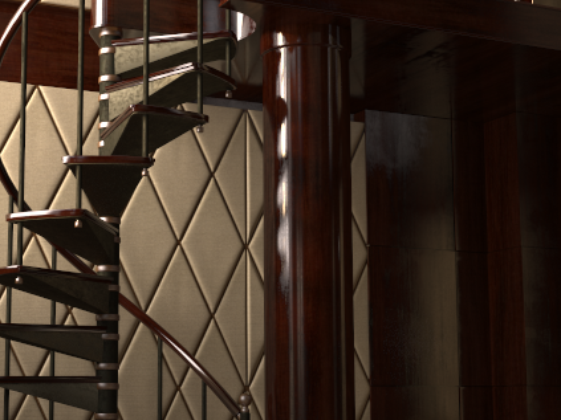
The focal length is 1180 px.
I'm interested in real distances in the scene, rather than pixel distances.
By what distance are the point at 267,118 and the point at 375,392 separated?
5.01ft

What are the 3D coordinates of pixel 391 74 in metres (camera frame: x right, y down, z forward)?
(0.44, -0.54, 4.73)

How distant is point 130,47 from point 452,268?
1977 millimetres

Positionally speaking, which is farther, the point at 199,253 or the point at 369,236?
the point at 369,236

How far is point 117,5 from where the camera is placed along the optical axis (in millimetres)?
4099

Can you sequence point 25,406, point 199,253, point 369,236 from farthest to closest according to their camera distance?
point 369,236, point 199,253, point 25,406

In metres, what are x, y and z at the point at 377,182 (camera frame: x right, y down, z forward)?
(0.43, -0.12, 5.23)

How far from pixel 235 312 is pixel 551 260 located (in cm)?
148

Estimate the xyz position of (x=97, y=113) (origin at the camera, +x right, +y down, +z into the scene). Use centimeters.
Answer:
(-73, -39, 469)

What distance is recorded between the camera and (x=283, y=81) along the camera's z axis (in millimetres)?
4078

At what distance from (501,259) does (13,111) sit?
7.46ft

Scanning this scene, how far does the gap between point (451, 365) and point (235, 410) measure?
5.04ft

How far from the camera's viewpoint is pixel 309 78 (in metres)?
4.05

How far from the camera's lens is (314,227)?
3.97m

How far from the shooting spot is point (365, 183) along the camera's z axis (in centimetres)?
521

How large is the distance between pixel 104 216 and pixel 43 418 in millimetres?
897

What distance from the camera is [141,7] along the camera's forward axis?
13.6ft

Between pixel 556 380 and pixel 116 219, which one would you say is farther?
pixel 556 380

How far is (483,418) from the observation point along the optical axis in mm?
5292

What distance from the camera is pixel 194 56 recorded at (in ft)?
13.6

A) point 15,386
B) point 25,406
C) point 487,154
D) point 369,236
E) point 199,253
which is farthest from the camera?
point 487,154

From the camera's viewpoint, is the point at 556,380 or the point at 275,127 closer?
the point at 275,127

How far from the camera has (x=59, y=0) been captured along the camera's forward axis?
4668 mm
